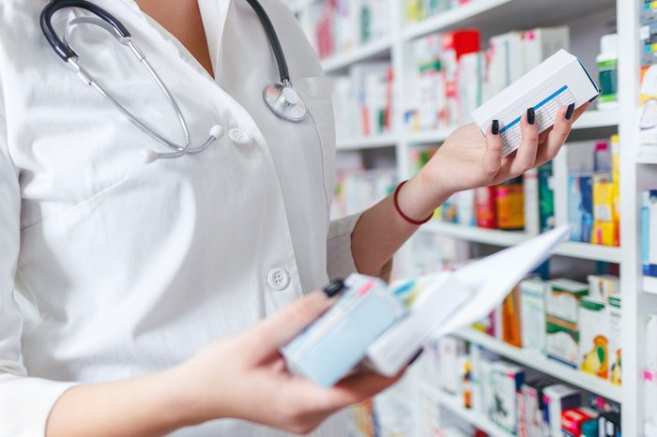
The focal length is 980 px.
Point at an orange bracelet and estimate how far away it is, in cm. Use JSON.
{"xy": [402, 212], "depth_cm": 101.9}
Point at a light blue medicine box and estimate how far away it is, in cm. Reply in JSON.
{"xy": [343, 331], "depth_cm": 65.6}
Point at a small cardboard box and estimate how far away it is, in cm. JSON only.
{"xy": [537, 96], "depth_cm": 92.3}
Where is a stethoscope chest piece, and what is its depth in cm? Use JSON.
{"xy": [285, 102], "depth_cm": 92.0}
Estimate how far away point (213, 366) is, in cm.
68.5
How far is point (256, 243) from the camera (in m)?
0.85
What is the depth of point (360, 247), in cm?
105.9
